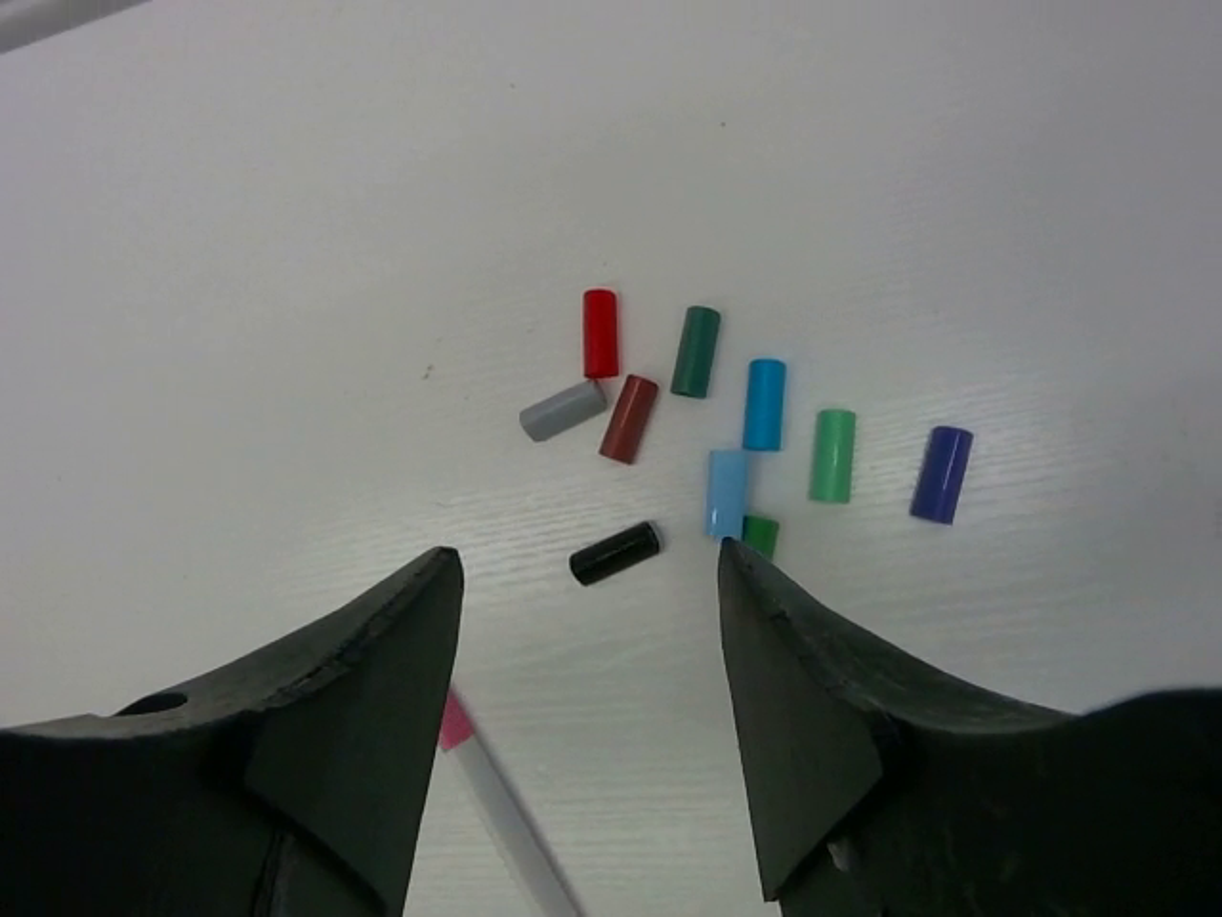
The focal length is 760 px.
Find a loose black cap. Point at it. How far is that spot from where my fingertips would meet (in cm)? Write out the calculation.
Where the fingertips would meet: at (588, 561), depth ≈ 14.9 cm
Loose black cap: at (615, 554), depth ≈ 26.1 cm
Forward = object depth − fingertip depth = 26.1 − 14.9 = 11.2 cm
Right of the fingertips ≈ 0.6 cm
Down from the fingertips ≈ 1.2 cm
Total distance = √(forward² + right² + down²) = √(11.2² + 0.6² + 1.2²) = 11.3 cm
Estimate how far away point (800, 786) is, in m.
0.090
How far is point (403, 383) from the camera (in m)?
0.291
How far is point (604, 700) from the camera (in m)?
0.265
